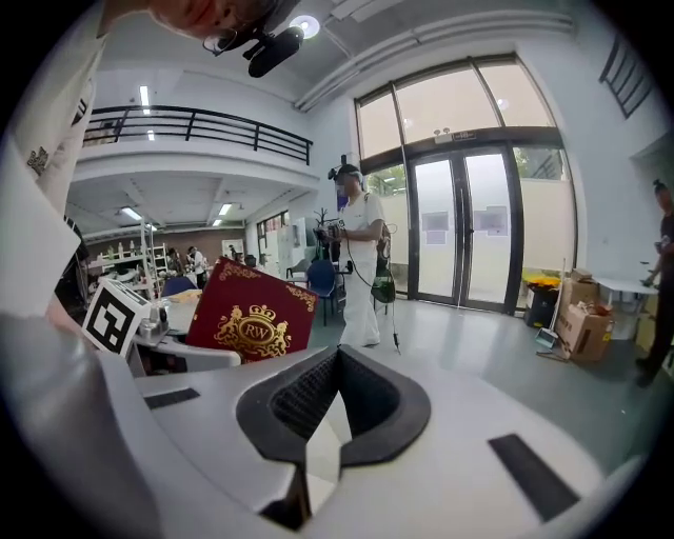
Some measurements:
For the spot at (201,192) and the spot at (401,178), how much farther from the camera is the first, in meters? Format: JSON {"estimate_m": 0.40}
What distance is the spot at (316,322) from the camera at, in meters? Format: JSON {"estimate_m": 2.14}
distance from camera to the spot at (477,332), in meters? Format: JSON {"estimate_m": 1.51}
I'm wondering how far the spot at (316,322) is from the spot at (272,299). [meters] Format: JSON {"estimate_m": 2.07}
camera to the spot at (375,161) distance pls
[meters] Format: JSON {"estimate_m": 2.73}
